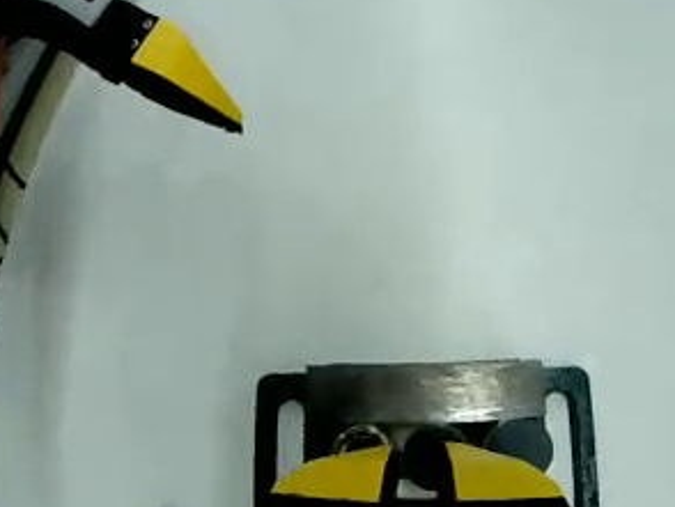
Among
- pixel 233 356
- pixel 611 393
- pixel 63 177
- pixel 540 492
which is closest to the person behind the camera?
pixel 540 492

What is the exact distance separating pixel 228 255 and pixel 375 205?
0.075 metres

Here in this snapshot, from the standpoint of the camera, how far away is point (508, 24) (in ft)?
0.888

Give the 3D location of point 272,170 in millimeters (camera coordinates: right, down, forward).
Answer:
(-34, -42, 247)

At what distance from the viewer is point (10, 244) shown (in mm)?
257

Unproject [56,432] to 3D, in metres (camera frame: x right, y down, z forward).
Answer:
(-0.144, 0.091, 0.205)

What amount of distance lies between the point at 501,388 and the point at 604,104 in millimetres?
184

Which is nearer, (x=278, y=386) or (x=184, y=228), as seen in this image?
(x=278, y=386)

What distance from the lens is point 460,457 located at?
10.8cm

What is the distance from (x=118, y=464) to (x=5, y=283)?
0.135 meters

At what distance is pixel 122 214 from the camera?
0.251 metres

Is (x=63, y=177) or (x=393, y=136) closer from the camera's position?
(x=393, y=136)

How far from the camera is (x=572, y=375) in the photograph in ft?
0.585

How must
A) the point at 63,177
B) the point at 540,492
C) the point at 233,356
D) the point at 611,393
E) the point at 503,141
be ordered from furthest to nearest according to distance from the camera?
the point at 63,177
the point at 503,141
the point at 233,356
the point at 611,393
the point at 540,492

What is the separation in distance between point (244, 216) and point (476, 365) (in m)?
0.136

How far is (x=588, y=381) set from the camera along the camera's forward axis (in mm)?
176

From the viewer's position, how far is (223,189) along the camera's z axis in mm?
247

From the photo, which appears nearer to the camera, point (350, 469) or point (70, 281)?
point (350, 469)

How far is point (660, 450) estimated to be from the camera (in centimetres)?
16.2

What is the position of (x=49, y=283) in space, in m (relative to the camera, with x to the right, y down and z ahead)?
(-0.164, 0.019, 0.241)

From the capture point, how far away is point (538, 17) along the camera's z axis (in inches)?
10.69

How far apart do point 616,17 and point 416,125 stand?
6.90 inches

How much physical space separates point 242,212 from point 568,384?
170 mm
